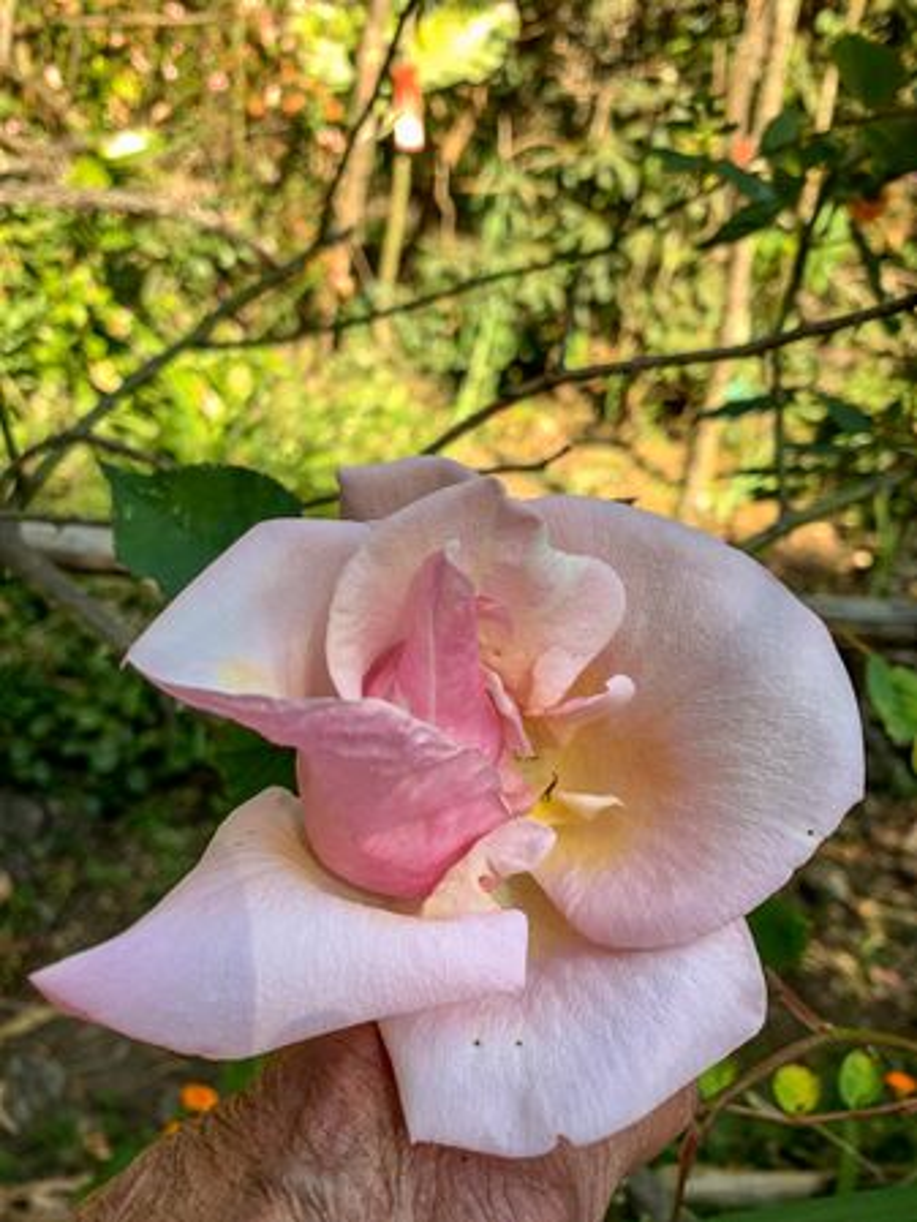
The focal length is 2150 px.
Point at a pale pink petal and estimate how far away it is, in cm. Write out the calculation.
Location: (278, 953)
Opposite edges: (34, 975), (523, 937)
Span in pixels = sqrt((523 - 34)^2 + (975 - 937)^2) = 490 px
Physical span: about 6.5 cm
Distance = focal length * physical span / span in pixels = 2150 * 6.5 / 490 = 28.5 cm
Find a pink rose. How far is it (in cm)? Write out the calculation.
Location: (493, 804)
Opposite edges: (53, 1000), (828, 640)
Span in pixels = sqrt((828 - 53)^2 + (1000 - 640)^2) = 855 px
Physical span: about 11.9 cm
Distance = focal length * physical span / span in pixels = 2150 * 11.9 / 855 = 29.9 cm
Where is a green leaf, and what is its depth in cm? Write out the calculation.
Location: (189, 518)
Opposite edges: (115, 534), (289, 493)
Span in pixels = sqrt((289 - 115)^2 + (534 - 493)^2) = 179 px
Physical span: about 3.2 cm
Distance = focal length * physical span / span in pixels = 2150 * 3.2 / 179 = 38.4 cm
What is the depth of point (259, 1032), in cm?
27.6
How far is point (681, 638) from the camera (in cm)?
31.0
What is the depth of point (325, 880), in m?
0.301
